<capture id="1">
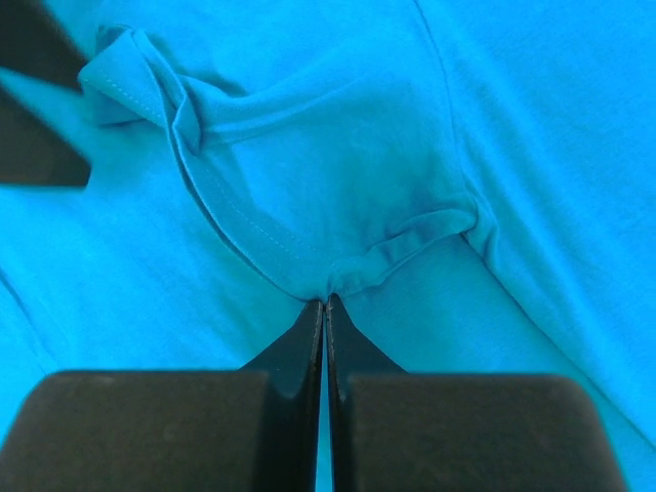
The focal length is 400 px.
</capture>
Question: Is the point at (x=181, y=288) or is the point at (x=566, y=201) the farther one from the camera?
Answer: the point at (x=181, y=288)

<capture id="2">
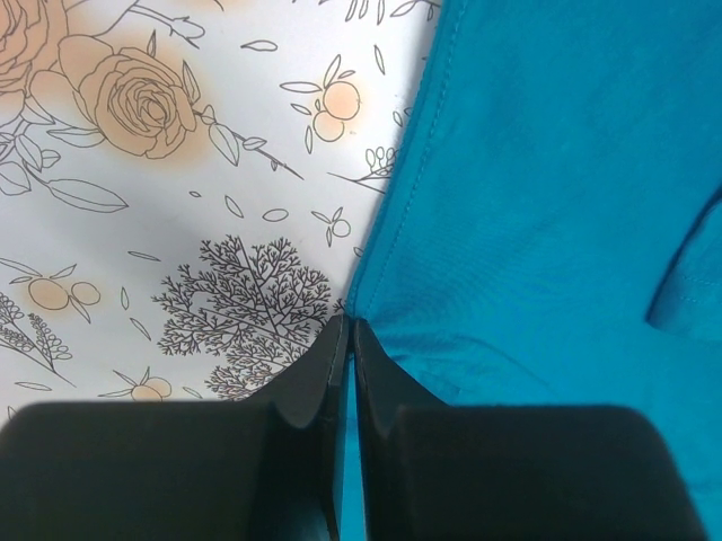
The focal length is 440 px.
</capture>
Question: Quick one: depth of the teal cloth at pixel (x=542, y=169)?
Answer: 13 centimetres

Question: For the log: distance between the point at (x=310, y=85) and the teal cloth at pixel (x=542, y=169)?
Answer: 7 centimetres

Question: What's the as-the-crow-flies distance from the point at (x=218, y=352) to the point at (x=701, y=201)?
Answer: 17 centimetres

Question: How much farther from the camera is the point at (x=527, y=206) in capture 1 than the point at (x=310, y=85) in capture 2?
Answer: 2 centimetres

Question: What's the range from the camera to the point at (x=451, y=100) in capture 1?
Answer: 14 centimetres

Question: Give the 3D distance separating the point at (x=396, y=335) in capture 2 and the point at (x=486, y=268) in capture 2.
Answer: 4 centimetres

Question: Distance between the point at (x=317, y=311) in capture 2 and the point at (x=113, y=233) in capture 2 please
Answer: 7 centimetres

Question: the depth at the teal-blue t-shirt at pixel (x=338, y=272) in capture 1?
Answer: 15 centimetres

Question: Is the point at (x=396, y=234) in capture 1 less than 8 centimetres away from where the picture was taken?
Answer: no

